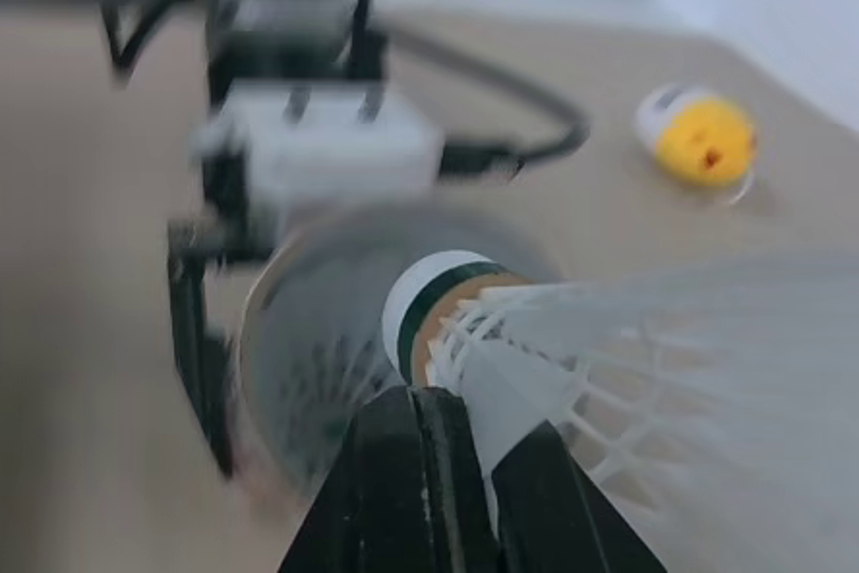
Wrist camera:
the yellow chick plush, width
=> 9.1 cm
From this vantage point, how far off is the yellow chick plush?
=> 52.0 cm
